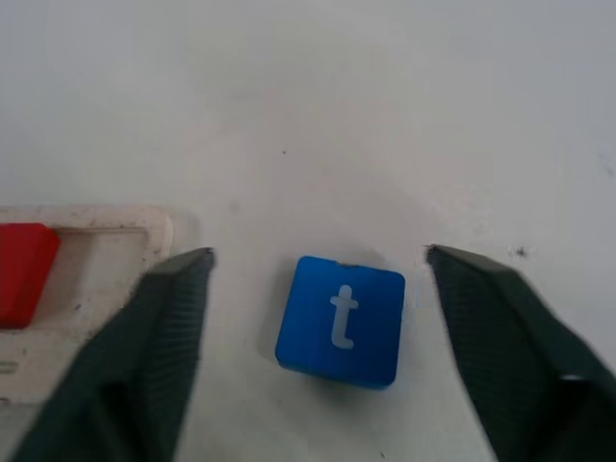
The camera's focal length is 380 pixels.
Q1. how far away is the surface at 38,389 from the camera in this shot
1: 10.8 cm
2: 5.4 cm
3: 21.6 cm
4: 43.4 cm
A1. 1

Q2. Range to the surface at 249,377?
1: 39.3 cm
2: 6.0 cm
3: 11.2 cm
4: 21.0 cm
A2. 3

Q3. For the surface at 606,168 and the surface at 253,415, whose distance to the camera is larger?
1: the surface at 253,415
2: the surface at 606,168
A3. 2

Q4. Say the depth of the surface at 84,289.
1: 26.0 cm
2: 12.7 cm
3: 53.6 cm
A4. 2

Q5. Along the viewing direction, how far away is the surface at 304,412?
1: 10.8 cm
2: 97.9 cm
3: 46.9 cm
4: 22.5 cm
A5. 1

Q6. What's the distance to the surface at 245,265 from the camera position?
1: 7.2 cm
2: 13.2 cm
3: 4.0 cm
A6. 2

